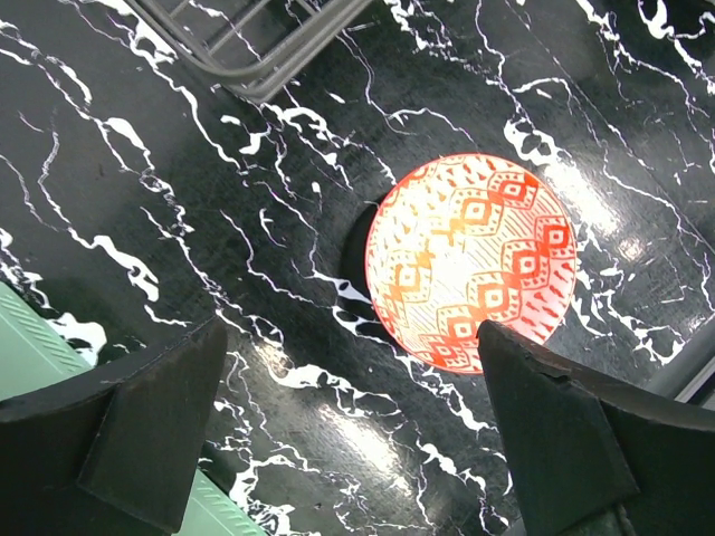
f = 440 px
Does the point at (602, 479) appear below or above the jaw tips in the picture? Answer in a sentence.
In the picture, the point at (602, 479) is below the jaw tips.
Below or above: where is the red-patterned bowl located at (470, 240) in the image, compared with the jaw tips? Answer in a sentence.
The red-patterned bowl located at (470, 240) appears above the jaw tips in the image.
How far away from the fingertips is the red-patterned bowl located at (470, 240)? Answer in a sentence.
The gap is 15.4cm.
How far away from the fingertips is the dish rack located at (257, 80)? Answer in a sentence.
The gap is 19.9cm.
